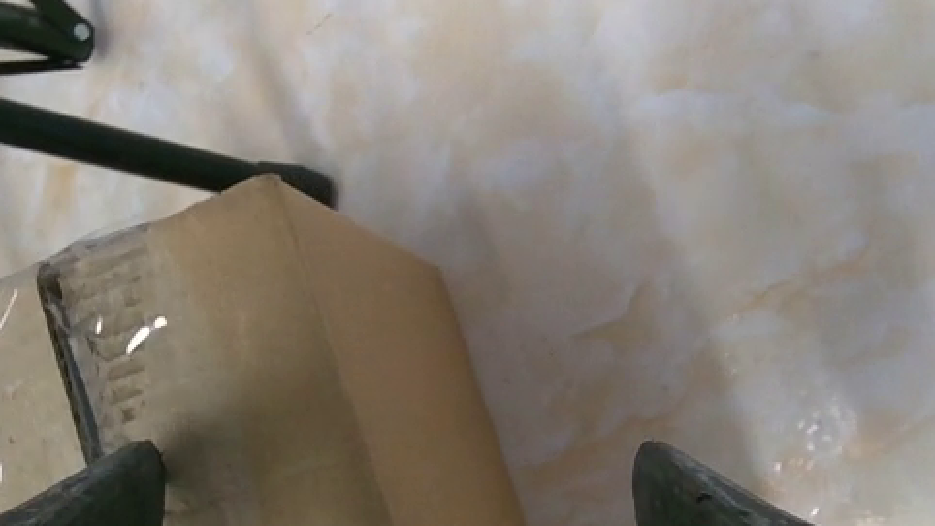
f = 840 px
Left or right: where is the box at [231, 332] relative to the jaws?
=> left
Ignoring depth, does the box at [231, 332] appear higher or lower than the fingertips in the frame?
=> higher
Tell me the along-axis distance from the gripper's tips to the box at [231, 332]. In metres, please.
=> 0.017 m
